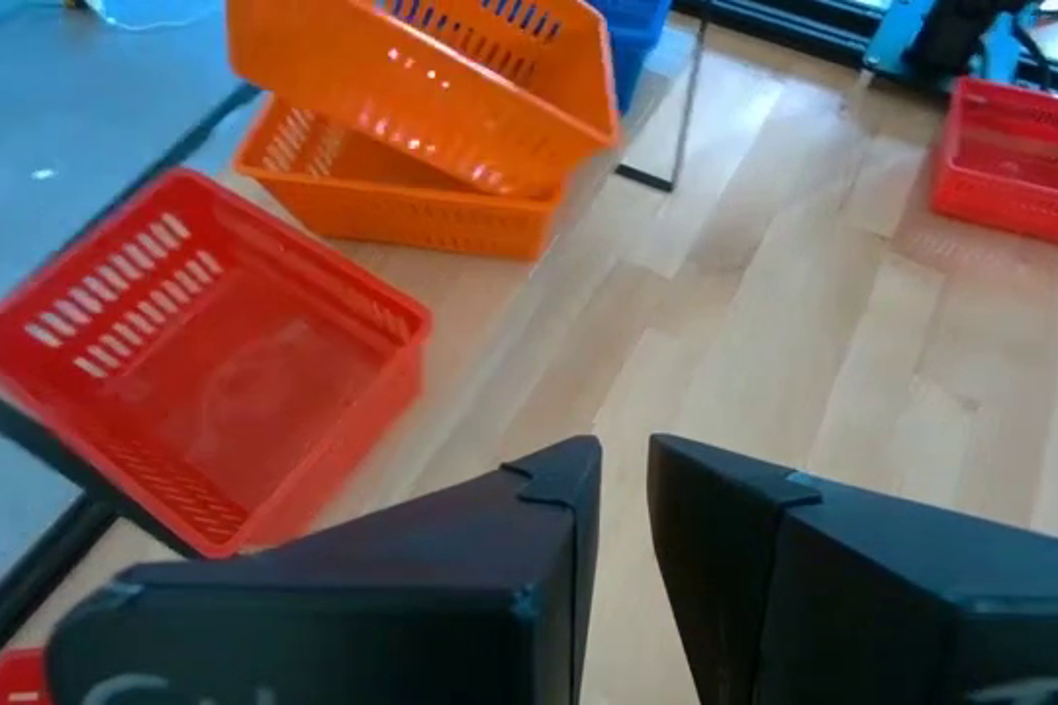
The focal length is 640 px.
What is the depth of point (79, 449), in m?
0.218
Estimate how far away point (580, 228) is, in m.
0.534
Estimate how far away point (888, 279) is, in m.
0.505
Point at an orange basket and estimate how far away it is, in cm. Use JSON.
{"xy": [357, 192], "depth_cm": 27.3}
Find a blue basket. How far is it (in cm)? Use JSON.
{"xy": [631, 42], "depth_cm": 32.3}
